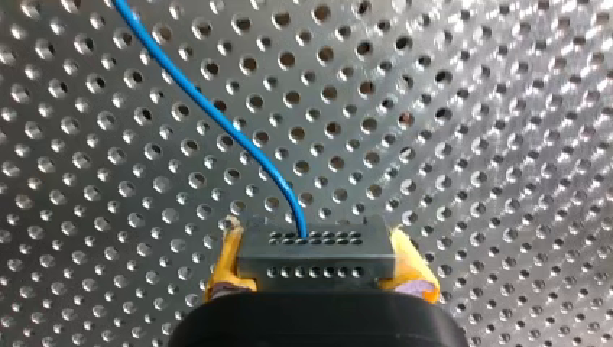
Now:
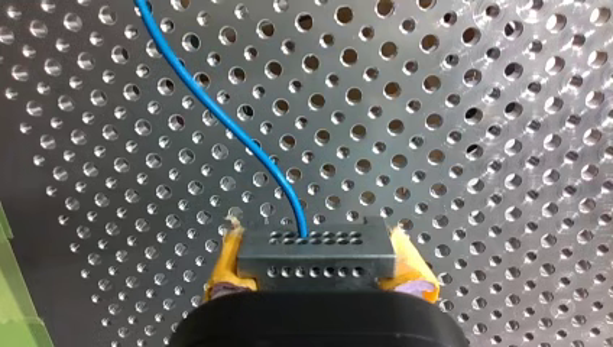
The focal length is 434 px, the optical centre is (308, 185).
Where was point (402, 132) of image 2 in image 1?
[303, 138]
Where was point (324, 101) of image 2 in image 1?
[225, 106]
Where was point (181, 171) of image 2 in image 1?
[76, 175]
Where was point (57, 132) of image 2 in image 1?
out of view
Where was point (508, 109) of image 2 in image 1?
[402, 117]
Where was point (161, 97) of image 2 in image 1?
[51, 98]
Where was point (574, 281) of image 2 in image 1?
[469, 281]
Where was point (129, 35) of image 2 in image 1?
[15, 32]
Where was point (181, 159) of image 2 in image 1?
[75, 163]
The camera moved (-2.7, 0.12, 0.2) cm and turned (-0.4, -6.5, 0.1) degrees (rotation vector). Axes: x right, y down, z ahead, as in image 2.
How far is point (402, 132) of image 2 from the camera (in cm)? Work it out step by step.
Match in image 1: (303, 138)
Lens distortion: small
Corrected for the turn = (303, 138) rotated by (0.4, 6.5, -0.1) degrees = (352, 135)
Shift in x = 352 - 402 = -50 px
Pixels from centre = 352 - 308 = 44 px
Depth = (focal length * move right - pixels from centre * move ahead) / shift = (434 * (-2.7) - 44 * 0.2) / (-50) = (-1171.8 - 8.8) / (-50) = -1180.6 / (-50) = 23.6 cm
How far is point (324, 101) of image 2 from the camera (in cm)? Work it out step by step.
Match in image 1: (225, 106)
Lens distortion: small
Corrected for the turn = (225, 106) rotated by (0.4, 6.5, -0.1) degrees = (275, 104)
Shift in x = 275 - 324 = -49 px
Pixels from centre = 275 - 308 = -33 px
Depth = (focal length * move right - pixels from centre * move ahead) / shift = (434 * (-2.7) - (-33) * 0.2) / (-49) = (-1171.8 - (-6.6)) / (-49) = -1165.2 / (-49) = 23.8 cm
